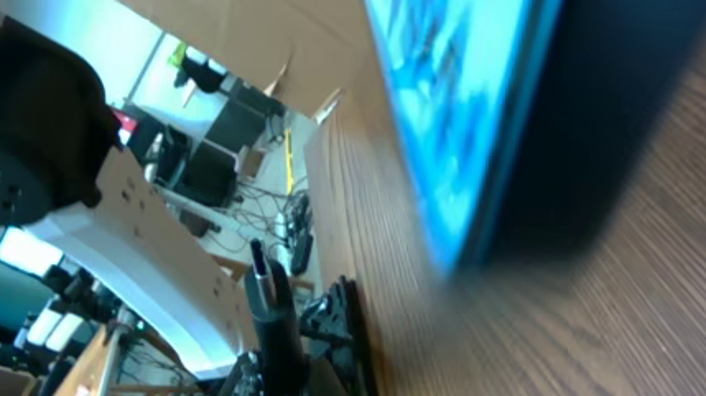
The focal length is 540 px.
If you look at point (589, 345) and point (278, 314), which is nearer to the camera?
point (278, 314)

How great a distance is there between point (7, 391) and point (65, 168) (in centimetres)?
364.7

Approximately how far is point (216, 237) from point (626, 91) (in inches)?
118.77

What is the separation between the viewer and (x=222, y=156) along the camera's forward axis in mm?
3542

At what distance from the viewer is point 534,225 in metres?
0.448

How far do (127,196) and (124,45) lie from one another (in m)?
3.388

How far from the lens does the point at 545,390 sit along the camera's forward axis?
375mm

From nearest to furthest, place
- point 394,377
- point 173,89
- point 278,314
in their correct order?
1. point 278,314
2. point 394,377
3. point 173,89

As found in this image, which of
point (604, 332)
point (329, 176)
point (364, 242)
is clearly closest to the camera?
point (604, 332)

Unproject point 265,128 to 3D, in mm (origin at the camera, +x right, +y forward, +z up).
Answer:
(-621, 3711, 486)

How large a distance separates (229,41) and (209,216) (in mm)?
2454

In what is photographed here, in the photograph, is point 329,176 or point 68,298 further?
point 68,298

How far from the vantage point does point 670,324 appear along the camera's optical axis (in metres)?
0.330

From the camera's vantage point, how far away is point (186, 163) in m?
3.438

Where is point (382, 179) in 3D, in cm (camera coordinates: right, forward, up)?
(3.5, 68.6, 2.3)

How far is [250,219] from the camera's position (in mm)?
3435

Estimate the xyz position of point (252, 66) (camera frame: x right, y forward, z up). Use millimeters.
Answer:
(-170, 878, 221)

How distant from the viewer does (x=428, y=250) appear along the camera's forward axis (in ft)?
1.785

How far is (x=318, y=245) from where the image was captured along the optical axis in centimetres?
75.6

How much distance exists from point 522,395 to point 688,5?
1.032 ft

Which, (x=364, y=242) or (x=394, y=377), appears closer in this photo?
(x=394, y=377)

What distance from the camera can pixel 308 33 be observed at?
0.869m

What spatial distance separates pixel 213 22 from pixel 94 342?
1.570 meters
